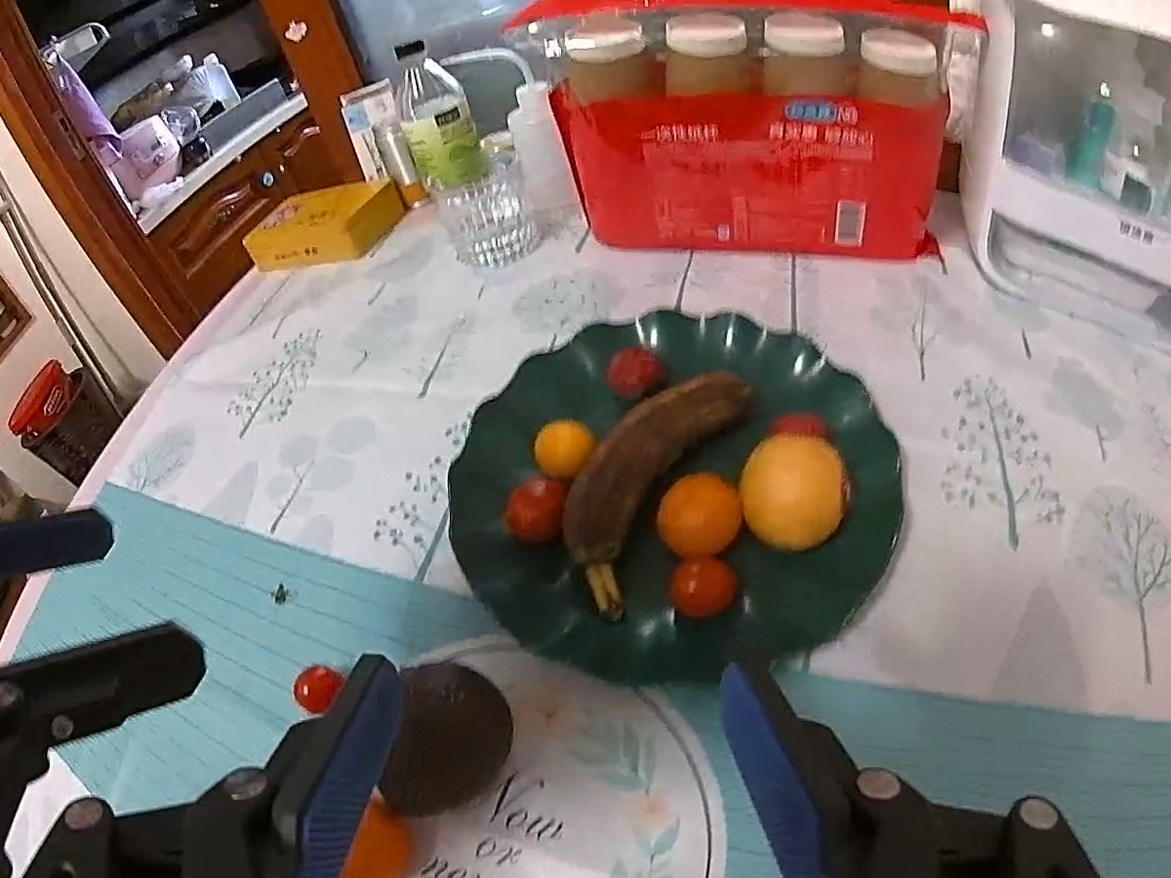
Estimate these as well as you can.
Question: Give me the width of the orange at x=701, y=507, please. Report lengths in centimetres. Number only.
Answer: 4.0

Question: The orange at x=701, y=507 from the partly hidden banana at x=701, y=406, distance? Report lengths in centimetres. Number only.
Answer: 6.4

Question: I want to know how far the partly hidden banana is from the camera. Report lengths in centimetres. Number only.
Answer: 30.4

